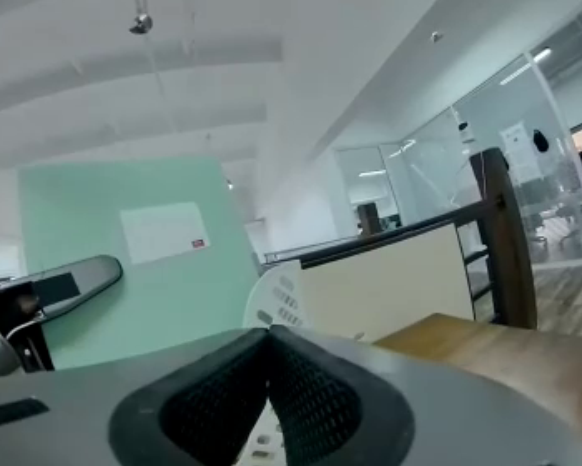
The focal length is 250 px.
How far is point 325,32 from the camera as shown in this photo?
2022 millimetres

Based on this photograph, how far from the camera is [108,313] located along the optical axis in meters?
0.19

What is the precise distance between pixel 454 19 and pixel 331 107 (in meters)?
1.78

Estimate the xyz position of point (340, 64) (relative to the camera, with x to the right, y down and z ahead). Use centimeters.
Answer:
(47.9, -154.9, 200.4)

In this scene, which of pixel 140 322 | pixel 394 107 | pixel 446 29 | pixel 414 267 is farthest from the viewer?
pixel 394 107

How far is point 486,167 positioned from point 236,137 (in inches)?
181.34

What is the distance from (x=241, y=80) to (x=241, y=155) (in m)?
2.44

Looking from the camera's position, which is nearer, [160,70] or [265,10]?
[265,10]

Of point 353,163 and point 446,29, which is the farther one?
point 353,163

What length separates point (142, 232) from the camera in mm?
239

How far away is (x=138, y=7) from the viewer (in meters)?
1.24

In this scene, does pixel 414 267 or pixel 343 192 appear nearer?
pixel 414 267

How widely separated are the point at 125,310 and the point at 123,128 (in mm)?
4614

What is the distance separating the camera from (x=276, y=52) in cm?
297.6

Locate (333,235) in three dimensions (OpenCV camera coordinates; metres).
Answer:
(0.604, 0.040, 3.570)

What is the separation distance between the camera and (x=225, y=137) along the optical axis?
15.605 feet

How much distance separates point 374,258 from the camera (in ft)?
2.55

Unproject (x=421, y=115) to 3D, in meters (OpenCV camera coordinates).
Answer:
(2.055, -1.764, 3.417)

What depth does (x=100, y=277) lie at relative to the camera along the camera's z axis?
0.18 meters

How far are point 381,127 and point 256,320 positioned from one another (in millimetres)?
4242

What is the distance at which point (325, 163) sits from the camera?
3.53 metres

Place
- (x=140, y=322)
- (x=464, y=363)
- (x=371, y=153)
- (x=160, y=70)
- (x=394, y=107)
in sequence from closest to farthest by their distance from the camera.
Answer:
(x=140, y=322), (x=464, y=363), (x=160, y=70), (x=394, y=107), (x=371, y=153)

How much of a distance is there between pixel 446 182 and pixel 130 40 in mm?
4701
